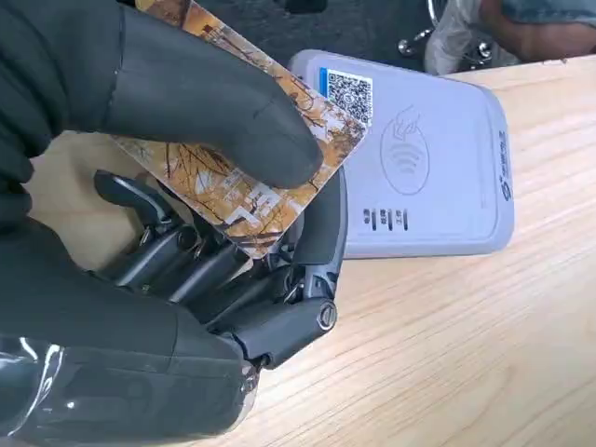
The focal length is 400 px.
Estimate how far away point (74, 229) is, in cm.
14.4
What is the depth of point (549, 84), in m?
0.262
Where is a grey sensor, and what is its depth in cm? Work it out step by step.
Pixel: (432, 158)
Opposite edges: (399, 68), (406, 256)
Size in pixels = sqrt((406 - 399)^2 + (256 - 68)^2) = 188 px
Physical size ≈ 8.2 cm
Distance = focal length * physical size / size in pixels = 400 * 8.2 / 188 = 17.4 cm
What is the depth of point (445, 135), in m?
0.185
